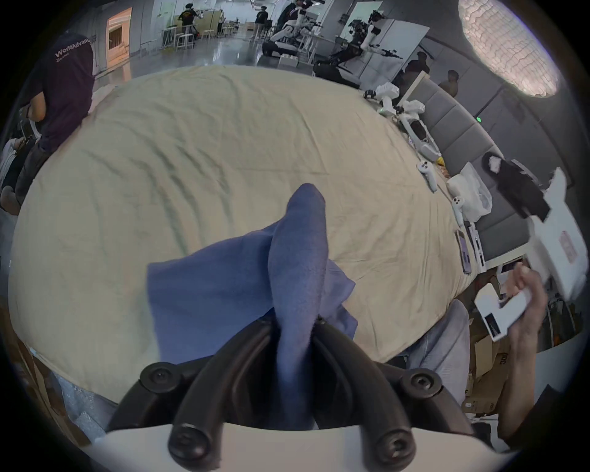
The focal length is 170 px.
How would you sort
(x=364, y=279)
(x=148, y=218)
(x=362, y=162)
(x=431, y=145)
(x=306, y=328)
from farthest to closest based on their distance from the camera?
(x=431, y=145) → (x=362, y=162) → (x=364, y=279) → (x=148, y=218) → (x=306, y=328)

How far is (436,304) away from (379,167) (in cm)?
37.4

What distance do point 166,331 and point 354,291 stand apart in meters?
0.267

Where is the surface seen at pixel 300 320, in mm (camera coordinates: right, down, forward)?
(3, 43, 83)

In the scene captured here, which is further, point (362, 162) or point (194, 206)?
point (362, 162)

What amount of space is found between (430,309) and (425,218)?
24.9 centimetres

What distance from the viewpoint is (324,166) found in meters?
0.337

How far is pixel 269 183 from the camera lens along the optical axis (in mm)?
276

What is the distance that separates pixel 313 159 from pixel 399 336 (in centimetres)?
38.1

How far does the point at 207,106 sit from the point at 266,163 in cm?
25.9

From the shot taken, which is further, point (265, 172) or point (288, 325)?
point (265, 172)

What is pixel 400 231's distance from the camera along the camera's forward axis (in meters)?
0.337

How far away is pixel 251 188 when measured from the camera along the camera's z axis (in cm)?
26.3

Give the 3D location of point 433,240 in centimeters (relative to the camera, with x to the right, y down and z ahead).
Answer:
(37.8, 1.0, 37.9)

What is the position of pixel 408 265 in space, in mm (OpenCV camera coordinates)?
(234, 60, 308)

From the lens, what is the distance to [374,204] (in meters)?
0.340

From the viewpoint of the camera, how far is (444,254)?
376mm

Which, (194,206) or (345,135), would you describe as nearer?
(194,206)

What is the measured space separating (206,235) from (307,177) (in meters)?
0.200

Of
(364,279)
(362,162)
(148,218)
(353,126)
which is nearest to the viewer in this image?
(148,218)

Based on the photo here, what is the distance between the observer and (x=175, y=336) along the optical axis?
15.4cm

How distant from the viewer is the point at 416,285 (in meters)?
0.296

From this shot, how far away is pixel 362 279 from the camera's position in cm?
26.0
